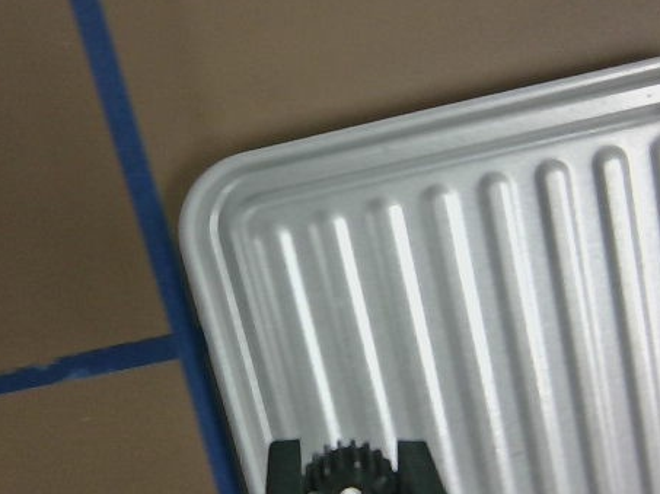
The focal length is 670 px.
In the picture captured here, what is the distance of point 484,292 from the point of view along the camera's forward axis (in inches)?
9.65

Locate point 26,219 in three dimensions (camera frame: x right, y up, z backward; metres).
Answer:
(-0.109, 0.010, -0.237)

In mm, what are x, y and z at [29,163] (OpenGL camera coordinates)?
(-106, 29, -233)

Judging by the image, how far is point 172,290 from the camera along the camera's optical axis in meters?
0.244

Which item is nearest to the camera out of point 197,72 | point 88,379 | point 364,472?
point 364,472

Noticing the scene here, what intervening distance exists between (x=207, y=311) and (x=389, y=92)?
9.8 centimetres

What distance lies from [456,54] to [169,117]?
3.98 inches

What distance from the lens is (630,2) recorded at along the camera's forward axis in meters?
0.229

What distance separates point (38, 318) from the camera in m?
0.245

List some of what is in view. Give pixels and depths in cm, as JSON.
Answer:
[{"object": "ribbed metal tray", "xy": [528, 298], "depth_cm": 24.6}]

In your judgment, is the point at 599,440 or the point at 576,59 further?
the point at 599,440

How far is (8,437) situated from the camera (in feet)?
0.833

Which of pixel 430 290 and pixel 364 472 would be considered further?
pixel 430 290

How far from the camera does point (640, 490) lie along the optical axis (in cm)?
26.4

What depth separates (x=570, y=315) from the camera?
24.8cm

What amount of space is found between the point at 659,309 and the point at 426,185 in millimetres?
97

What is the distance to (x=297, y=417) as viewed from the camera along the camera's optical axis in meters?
0.253

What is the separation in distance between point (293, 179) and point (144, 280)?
6.6 centimetres
